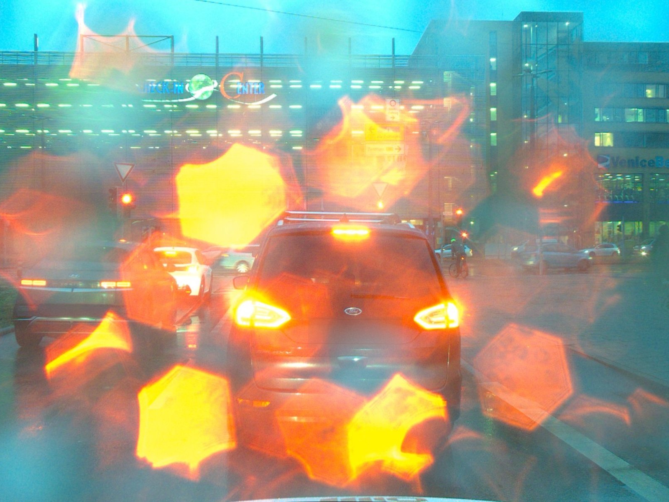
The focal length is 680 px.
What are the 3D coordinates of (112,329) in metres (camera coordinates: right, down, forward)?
(-3.20, 1.07, 9.75)

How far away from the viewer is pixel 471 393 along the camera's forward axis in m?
4.70

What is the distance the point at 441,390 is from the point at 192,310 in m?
13.7

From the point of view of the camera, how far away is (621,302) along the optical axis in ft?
50.6

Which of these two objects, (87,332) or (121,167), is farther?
(121,167)

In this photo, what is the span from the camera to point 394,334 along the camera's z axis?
4692 millimetres

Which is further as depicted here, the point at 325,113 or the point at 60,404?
the point at 325,113

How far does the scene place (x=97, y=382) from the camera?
9.68 metres

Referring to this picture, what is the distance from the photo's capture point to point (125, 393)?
31.6ft

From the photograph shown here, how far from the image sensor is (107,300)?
9748mm

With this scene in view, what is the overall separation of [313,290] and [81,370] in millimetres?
6116

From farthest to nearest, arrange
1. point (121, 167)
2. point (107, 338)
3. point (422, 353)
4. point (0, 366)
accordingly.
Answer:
point (121, 167), point (107, 338), point (0, 366), point (422, 353)

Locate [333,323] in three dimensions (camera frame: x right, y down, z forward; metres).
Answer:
(0.00, 0.48, 4.71)

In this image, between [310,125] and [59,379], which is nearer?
[59,379]

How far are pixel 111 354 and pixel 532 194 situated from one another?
3917cm

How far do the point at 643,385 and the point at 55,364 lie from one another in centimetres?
768

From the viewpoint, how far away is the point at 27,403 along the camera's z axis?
9.46m

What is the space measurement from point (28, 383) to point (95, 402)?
3.13ft

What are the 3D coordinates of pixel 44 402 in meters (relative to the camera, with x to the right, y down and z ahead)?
(-4.08, 2.03, 9.51)

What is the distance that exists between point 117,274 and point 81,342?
1.04 metres

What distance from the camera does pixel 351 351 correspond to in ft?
15.3

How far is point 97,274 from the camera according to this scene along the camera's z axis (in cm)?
975

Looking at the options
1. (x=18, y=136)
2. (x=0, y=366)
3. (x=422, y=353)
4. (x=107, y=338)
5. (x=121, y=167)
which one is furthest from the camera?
(x=18, y=136)
